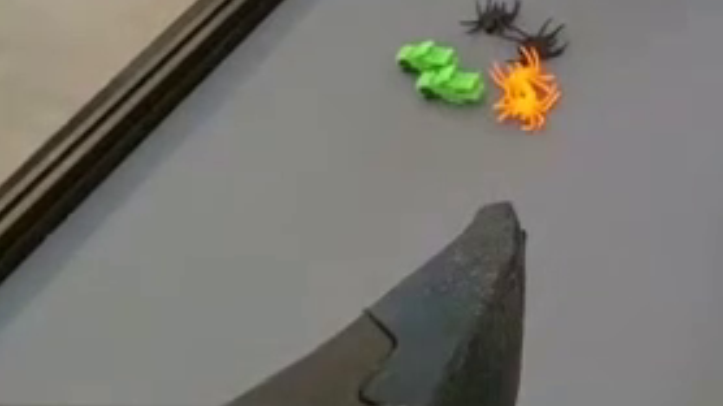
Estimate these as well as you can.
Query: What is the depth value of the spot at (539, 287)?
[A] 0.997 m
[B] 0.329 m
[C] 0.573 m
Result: B
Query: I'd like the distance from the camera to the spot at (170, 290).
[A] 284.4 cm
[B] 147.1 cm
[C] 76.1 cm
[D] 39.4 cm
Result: D
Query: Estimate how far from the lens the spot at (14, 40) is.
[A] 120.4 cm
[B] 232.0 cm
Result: B
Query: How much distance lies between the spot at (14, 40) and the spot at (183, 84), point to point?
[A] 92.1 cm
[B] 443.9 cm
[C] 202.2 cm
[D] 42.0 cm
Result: C
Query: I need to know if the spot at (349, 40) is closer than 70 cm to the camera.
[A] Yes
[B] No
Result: A
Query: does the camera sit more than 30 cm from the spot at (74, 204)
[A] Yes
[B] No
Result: A
